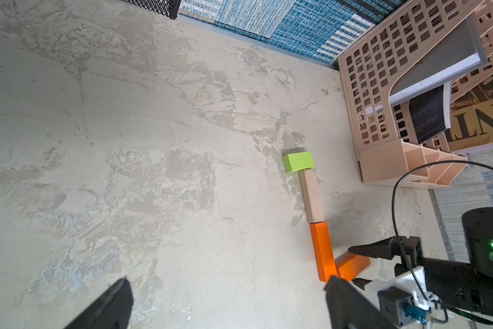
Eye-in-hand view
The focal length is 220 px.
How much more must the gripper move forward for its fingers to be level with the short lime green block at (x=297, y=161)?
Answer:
The forward offset of the short lime green block at (x=297, y=161) from the gripper's fingertips along the gripper's pointing direction is 28.9 centimetres.
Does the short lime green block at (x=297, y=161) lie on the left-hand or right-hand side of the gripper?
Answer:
Horizontally, the short lime green block at (x=297, y=161) is offset from the gripper to the right.
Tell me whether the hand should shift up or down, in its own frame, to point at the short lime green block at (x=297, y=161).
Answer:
To aim directly at the short lime green block at (x=297, y=161), the end effector must shift, in its own frame, down.
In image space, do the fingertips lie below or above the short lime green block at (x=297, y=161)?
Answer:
The fingertips appear below the short lime green block at (x=297, y=161) in the 2D image.
